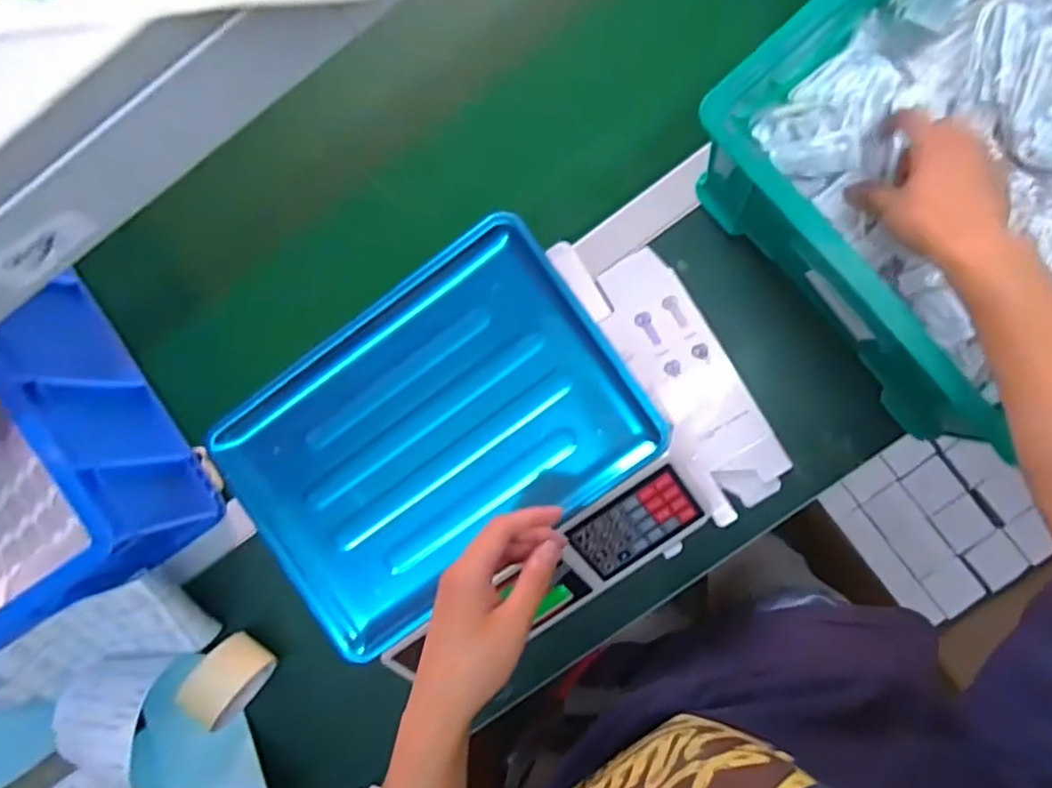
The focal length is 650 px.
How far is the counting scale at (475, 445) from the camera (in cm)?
59.3
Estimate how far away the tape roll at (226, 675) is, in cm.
64.0
